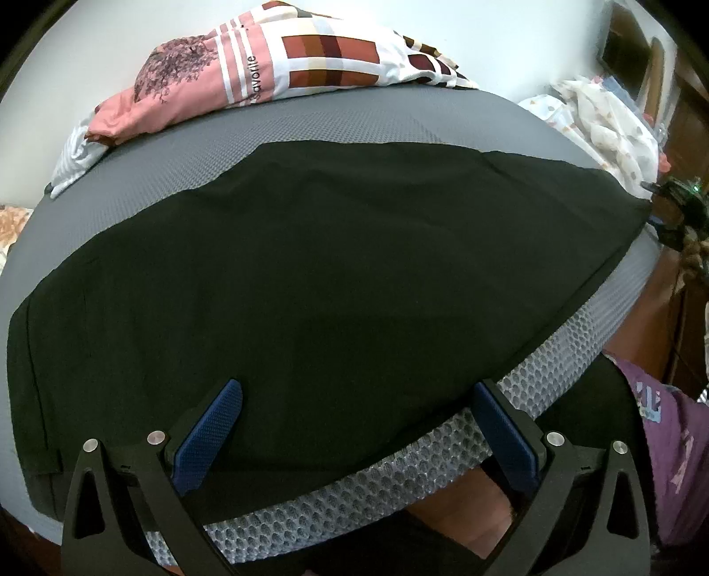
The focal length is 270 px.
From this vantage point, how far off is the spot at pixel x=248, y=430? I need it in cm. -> 10 cm
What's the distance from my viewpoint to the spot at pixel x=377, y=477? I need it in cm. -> 10 cm
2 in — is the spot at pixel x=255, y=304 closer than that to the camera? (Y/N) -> N
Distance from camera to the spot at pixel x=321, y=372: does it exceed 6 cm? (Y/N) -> Y
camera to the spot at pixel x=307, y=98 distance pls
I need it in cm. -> 34 cm
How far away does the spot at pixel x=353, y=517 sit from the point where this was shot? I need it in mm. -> 89 mm
